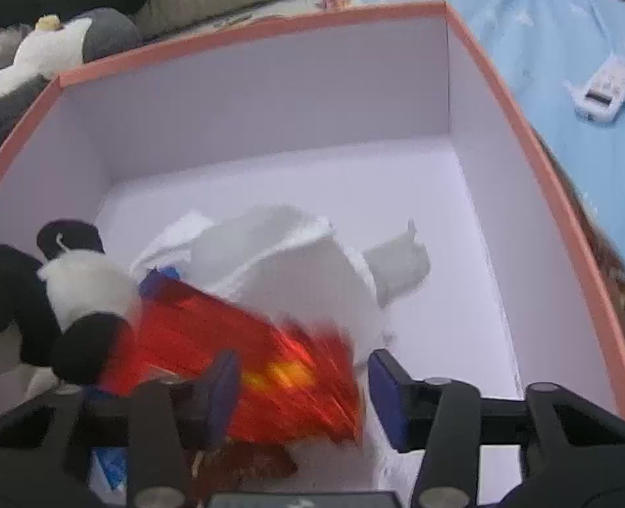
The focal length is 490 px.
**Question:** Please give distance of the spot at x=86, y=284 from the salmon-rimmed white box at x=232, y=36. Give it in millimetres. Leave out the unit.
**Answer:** 216

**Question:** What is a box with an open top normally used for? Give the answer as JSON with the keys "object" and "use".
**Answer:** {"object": "box", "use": "holding or storing things"}

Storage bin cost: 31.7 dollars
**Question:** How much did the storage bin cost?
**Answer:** 31.7 dollars

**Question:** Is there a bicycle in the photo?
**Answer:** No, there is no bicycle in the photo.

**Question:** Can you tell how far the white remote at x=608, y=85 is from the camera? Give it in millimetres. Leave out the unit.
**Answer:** 384

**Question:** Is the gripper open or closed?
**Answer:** The gripper is open, with its two fingers apart.

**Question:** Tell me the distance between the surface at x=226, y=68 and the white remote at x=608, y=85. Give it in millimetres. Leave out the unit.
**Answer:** 353

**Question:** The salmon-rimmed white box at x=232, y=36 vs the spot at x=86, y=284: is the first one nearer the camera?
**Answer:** no

